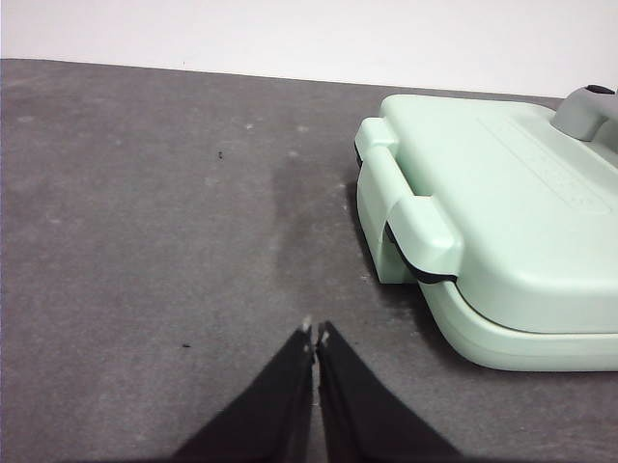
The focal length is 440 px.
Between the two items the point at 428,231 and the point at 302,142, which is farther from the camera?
the point at 302,142

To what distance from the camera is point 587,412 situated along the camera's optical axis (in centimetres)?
24.5

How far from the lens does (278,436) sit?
7.2 centimetres

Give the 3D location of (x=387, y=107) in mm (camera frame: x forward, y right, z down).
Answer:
(373, 60, -106)

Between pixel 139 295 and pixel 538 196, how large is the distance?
0.252 meters

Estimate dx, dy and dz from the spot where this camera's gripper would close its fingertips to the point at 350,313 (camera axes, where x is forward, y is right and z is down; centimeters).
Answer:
(16.5, 2.1, 2.4)

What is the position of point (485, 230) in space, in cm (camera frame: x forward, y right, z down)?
(22.8, 8.7, -0.1)

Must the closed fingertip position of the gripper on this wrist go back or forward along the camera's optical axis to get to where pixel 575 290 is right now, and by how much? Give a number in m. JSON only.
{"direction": "forward", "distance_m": 0.079}

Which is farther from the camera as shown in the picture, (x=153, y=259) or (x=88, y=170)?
(x=88, y=170)

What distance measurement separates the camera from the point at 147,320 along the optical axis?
26.6 cm

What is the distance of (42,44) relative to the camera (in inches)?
24.27

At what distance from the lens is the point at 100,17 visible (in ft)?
1.992

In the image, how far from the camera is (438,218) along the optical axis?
0.245 metres

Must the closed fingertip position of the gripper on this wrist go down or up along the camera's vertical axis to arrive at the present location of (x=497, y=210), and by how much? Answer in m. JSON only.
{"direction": "up", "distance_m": 0.041}

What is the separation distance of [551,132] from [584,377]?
0.185m

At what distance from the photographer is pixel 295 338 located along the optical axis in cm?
10.9

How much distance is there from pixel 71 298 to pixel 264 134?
29.1cm

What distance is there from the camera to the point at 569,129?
13.54 inches

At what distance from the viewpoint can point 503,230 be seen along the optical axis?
0.228 meters

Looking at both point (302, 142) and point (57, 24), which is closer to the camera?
point (302, 142)

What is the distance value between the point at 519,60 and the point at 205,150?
0.551 metres

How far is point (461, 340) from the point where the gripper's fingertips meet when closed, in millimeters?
138

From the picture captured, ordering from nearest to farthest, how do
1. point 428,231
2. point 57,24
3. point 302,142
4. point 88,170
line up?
point 428,231 < point 88,170 < point 302,142 < point 57,24

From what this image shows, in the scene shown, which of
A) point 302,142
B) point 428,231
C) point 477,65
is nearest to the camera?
point 428,231

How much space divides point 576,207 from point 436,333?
11.0 centimetres

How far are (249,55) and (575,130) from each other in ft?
1.572

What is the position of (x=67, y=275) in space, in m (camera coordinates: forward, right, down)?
(0.290, -0.164, 0.029)
